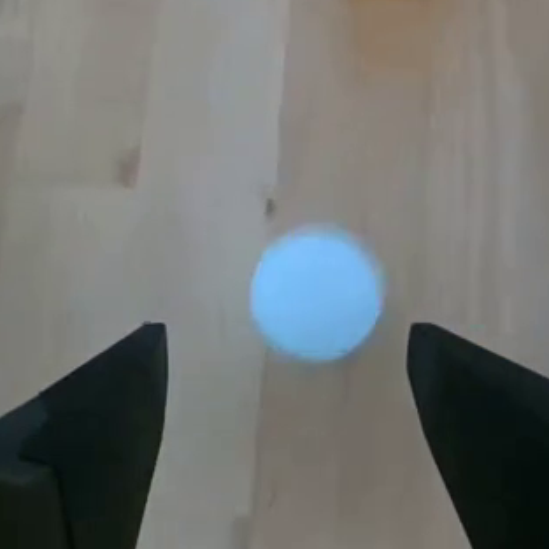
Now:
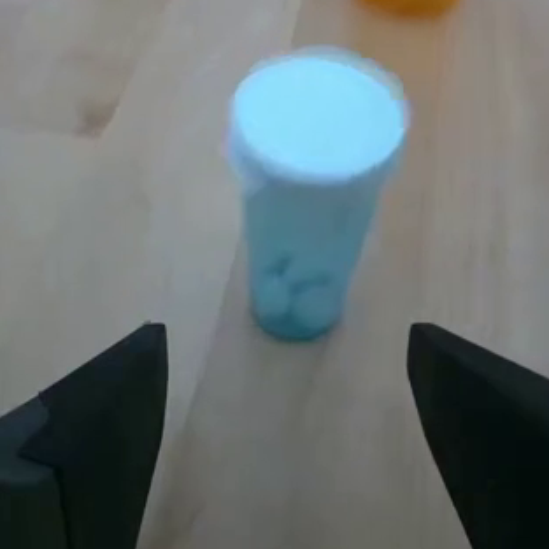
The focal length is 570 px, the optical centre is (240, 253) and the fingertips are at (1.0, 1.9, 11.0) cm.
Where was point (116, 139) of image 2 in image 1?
[150, 185]
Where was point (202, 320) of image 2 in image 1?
[253, 343]
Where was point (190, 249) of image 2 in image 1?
[233, 282]
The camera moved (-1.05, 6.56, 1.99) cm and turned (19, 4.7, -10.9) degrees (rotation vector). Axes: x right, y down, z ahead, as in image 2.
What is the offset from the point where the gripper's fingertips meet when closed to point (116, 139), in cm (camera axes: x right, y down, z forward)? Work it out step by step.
Same point in image 1: (150, 185)
Lens distortion: small
With the camera's turn undone = (150, 185) rotated by (-19, -4.7, 10.9) degrees = (97, 354)
Disparity in y = 354 − 139 = 215 px
Pixels from centre = 354 − 253 = 101 px
Depth = (focal length × move down − pixels from centre × move ahead) / disparity = (570 × 6.56 − 101 × 1.99) / 215 = (3739.2 − 200.99) / 215 = 3538.21 / 215 = 16.5 cm
Right of the camera = (x − centre x) × depth / focal length = (116 − 240) × 16.5 / 570 = -3.6 cm
Down from the camera = (y − centre y) × depth / focal length = (139 − 253) × 16.5 / 570 = -3.3 cm
Offset = (right, down, depth) − fingertips = (-3.6, -3.3, 16.5) − (1.0, 1.9, 11.0) = (-4.6, -5.2, 5.5) cm
Between the fingers? no
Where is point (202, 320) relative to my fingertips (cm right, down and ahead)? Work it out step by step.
Same point in image 1: (253, 343)
Lens distortion: small
With the camera's turn undone = (253, 343) rotated by (-19, -4.7, 10.9) degrees = (166, 551)
Disparity in y = 551 − 320 = 231 px
Pixels from centre = 551 − 253 = 298 px
Depth = (focal length × move down − pixels from centre × move ahead) / disparity = (570 × 6.56 − 298 × 1.99) / 231 = (3739.2 − 593.02) / 231 = 3146.18 / 231 = 13.6 cm
Right of the camera = (x − centre x) × depth / focal length = (202 − 240) × 13.6 / 570 = -0.9 cm
Down from the camera = (y − centre y) × depth / focal length = (320 − 253) × 13.6 / 570 = 1.6 cm
Offset = (right, down, depth) − fingertips = (-0.9, 1.6, 13.6) − (1.0, 1.9, 11.0) = (-1.9, -0.3, 2.6) cm
Between the fingers? no
